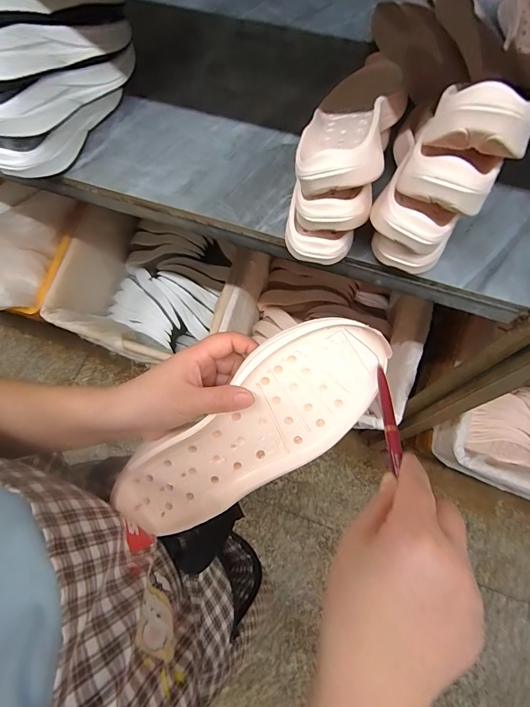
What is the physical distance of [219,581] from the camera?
1.374 ft

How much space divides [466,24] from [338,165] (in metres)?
0.486

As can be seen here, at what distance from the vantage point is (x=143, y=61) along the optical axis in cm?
63.2

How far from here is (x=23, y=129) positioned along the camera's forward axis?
1.474 feet

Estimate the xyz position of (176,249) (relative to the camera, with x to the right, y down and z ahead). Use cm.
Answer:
(-27.6, -32.3, 114.8)

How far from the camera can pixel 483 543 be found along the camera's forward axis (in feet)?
3.707

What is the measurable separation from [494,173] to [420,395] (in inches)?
20.75

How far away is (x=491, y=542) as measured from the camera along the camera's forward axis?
1.149m

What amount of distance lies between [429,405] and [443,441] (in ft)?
0.508

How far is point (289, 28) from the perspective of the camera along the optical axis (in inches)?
25.16

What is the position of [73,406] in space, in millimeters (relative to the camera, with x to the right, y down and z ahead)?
(-157, 44, 302)

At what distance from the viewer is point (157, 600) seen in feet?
0.906

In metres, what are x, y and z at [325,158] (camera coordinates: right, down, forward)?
(0.055, -0.176, 0.333)

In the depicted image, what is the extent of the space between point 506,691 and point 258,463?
1.292 metres

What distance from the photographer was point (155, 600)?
276 mm

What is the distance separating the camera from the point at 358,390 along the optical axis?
30.4 centimetres

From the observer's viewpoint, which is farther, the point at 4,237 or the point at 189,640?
the point at 4,237

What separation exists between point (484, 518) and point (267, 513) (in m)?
0.691

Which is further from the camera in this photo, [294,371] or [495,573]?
[495,573]

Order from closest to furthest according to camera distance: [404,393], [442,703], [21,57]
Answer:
[21,57] → [404,393] → [442,703]

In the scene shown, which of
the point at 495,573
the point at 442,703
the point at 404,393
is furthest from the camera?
the point at 495,573

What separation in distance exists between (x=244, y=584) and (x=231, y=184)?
1.778ft

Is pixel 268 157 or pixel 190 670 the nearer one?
pixel 190 670
